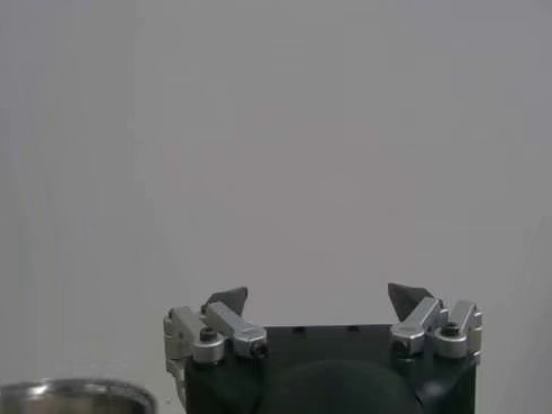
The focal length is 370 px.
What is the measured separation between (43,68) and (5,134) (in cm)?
13.8

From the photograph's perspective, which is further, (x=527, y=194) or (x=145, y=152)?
(x=145, y=152)

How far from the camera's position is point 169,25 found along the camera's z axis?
66.8 centimetres

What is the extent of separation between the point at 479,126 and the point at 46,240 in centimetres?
74.4

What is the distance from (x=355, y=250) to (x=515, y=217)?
0.243 metres

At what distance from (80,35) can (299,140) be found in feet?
1.461

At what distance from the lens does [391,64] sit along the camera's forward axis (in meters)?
0.586

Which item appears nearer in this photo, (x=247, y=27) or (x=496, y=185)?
(x=496, y=185)

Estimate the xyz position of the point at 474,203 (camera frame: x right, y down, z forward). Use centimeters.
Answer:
(30.2, -0.6, 53.6)

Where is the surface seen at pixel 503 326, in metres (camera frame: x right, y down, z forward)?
(0.332, 0.175, 0.507)

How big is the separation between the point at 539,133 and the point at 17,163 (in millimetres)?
876

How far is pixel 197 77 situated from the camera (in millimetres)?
648

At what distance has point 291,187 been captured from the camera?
595 millimetres

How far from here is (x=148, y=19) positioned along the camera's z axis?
0.676m

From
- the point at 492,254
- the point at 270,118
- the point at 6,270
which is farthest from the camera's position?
the point at 6,270

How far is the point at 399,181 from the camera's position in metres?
0.562

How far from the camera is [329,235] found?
1.885 ft

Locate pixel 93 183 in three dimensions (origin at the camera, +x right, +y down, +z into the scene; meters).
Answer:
(-0.311, -0.039, 0.666)

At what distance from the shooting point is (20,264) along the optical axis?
2.229ft

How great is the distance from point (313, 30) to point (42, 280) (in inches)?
24.70

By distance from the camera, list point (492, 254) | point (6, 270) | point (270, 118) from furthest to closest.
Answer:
point (6, 270)
point (270, 118)
point (492, 254)

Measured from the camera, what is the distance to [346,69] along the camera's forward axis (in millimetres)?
599

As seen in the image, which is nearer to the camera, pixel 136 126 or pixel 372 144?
pixel 372 144
